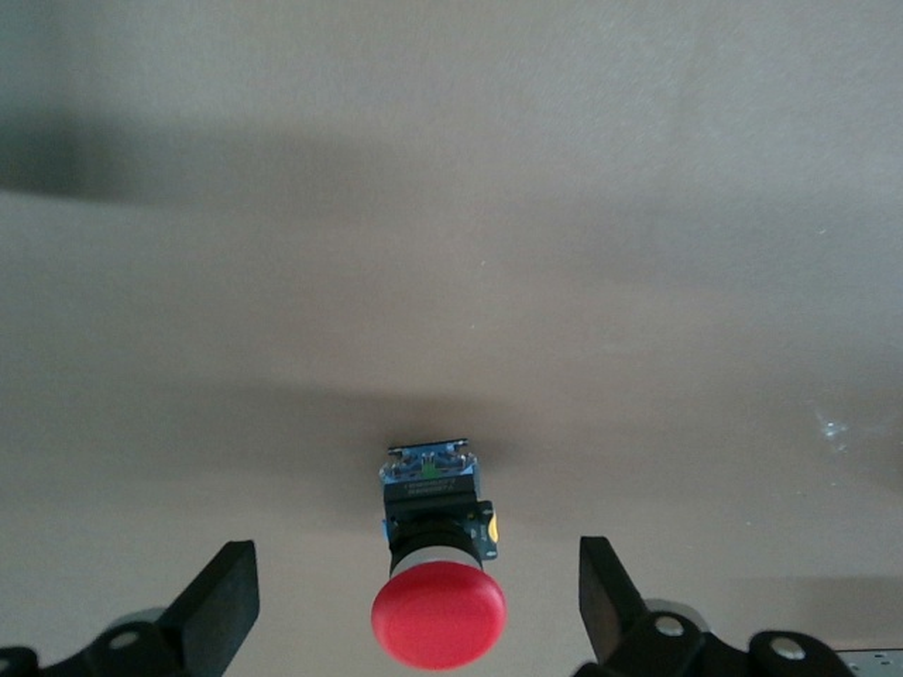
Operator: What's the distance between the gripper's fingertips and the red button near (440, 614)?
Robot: Roughly 0.019 meters
